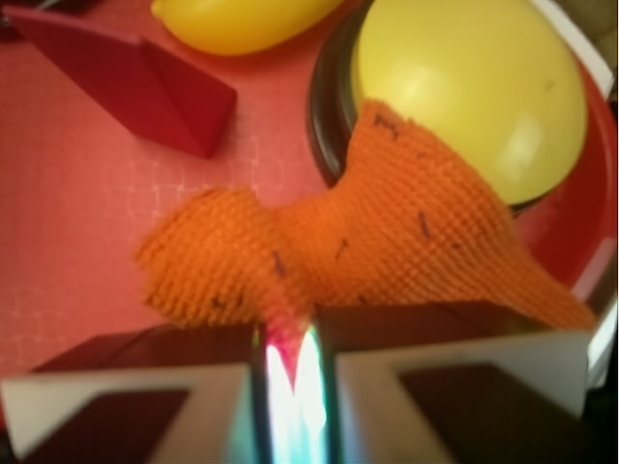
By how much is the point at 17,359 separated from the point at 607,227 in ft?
0.684

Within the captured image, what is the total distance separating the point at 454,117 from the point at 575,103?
40 mm

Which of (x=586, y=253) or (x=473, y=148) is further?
(x=586, y=253)

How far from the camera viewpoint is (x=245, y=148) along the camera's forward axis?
0.106 meters

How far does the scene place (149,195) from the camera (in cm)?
10.3

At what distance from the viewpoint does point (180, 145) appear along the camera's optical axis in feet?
0.322

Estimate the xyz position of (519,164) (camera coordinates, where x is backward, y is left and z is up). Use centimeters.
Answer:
(-7.6, -5.6, 1.8)

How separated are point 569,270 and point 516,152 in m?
0.058

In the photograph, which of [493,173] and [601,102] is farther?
[601,102]

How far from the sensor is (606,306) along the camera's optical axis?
101mm

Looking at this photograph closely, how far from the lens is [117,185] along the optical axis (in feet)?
0.338

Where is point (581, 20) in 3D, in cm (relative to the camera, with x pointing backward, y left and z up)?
(-13.6, -14.5, 10.9)

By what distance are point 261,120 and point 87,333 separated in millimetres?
90

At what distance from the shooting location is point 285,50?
109 mm

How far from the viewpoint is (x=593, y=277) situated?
0.329ft

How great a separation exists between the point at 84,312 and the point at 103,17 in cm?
10.3

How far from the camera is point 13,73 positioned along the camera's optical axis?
0.103 m

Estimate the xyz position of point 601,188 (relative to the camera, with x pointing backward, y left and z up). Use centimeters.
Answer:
(-10.7, -11.4, 1.8)

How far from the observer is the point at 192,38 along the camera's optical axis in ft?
0.313

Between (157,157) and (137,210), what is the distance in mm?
19

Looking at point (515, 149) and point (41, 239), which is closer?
point (515, 149)
